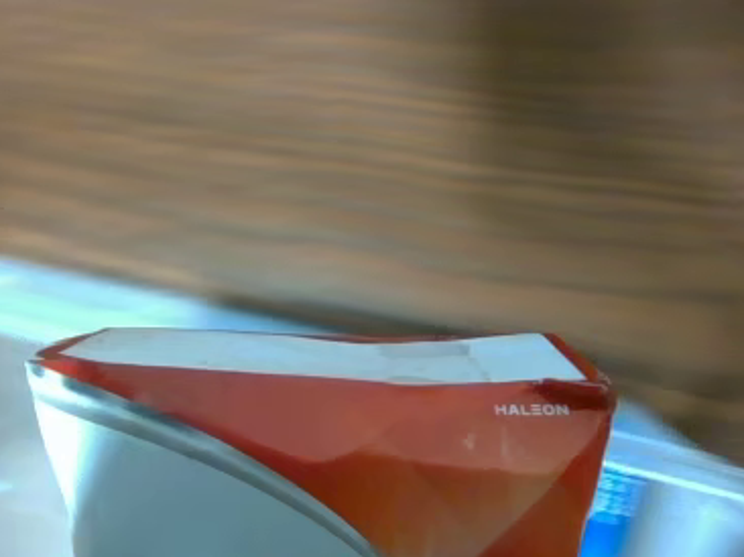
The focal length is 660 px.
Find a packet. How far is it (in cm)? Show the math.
Location: (330, 486)
Endpoints: (74, 530), (582, 530)
Span in the image = 582 - 74 = 508 px
Physical span ≈ 5.7 cm
Depth = focal length × physical span / span in the image = 660 × 5.7 / 508 = 7.4 cm
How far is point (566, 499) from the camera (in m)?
0.074
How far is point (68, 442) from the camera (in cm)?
7.2
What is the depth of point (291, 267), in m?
0.258
